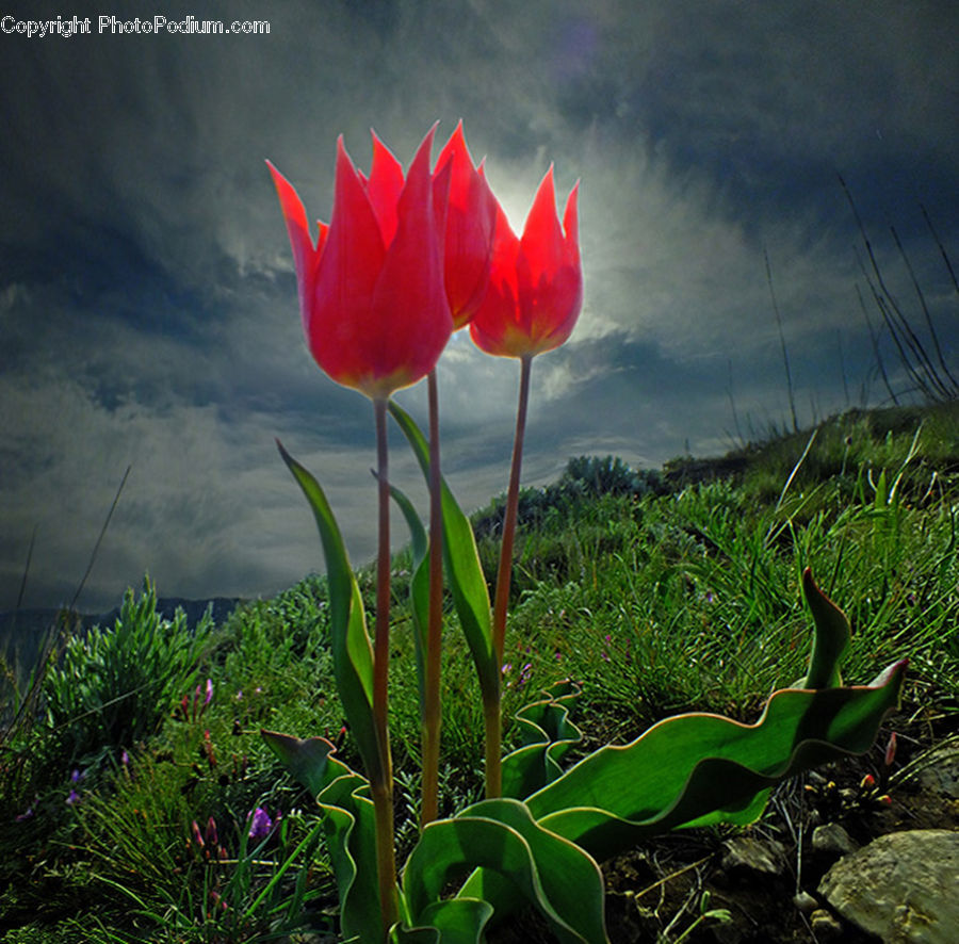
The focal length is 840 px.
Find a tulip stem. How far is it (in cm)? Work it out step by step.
Position in the image: (383, 696)
Opposite edges: (383, 397), (387, 930)
Span in pixels = √((387 - 383)² + (930 - 397)²) = 533 px
Actual span ≈ 13.7 cm
Depth = focal length × actual span / span in pixels = 840 × 13.7 / 533 = 21.6 cm
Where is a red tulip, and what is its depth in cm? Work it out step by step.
Position in the image: (372, 273)
Opposite edges: (374, 134), (378, 399)
Span in pixels = √((378 - 374)² + (399 - 134)²) = 265 px
Actual span ≈ 6.2 cm
Depth = focal length × actual span / span in pixels = 840 × 6.2 / 265 = 19.7 cm
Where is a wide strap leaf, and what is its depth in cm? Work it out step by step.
Position in the image: (709, 764)
Opposite edges: (542, 825), (900, 690)
Span in pixels = √((900 - 542)² + (825 - 690)²) = 383 px
Actual span ≈ 10.1 cm
Depth = focal length × actual span / span in pixels = 840 × 10.1 / 383 = 22.2 cm
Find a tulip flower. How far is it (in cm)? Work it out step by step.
Position in the image: (464, 303)
Opposite edges: (421, 819), (458, 127)
Span in pixels = √((458 - 421)² + (819 - 127)²) = 693 px
Actual span ≈ 18.4 cm
Depth = focal length × actual span / span in pixels = 840 × 18.4 / 693 = 22.3 cm
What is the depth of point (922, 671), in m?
0.370
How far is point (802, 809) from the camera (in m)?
0.307
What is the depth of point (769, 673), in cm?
34.9
